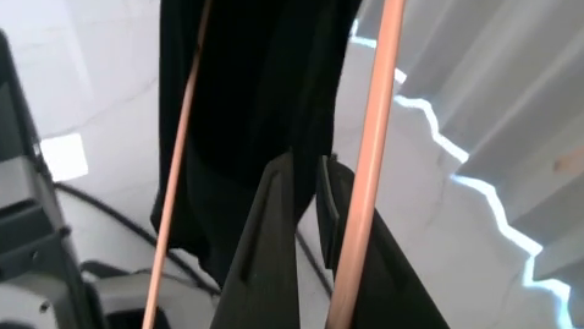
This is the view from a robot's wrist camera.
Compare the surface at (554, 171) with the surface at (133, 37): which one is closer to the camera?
the surface at (554, 171)
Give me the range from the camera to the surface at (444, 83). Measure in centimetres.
150 cm
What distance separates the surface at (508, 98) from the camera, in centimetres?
126 cm
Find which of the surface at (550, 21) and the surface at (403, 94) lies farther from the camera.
the surface at (403, 94)
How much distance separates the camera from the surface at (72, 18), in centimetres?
154 cm
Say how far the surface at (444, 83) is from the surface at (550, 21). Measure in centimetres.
44 cm
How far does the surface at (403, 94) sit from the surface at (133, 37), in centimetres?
109 cm
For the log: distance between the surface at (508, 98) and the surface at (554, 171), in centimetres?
26 cm
